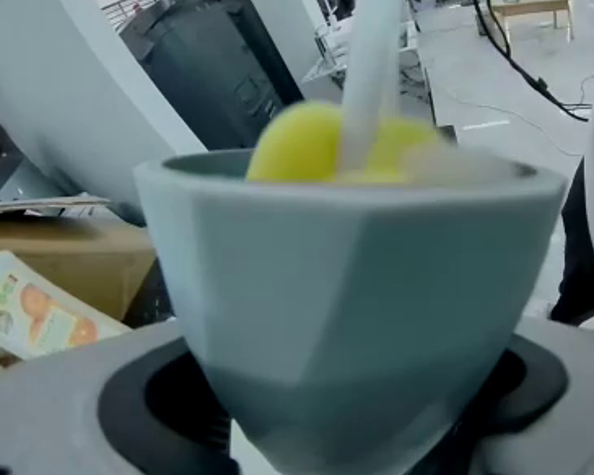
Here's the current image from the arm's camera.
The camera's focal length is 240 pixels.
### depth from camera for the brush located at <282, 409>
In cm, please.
No brush in this image.

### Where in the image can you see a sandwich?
Not in view.

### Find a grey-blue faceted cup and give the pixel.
<350, 298>

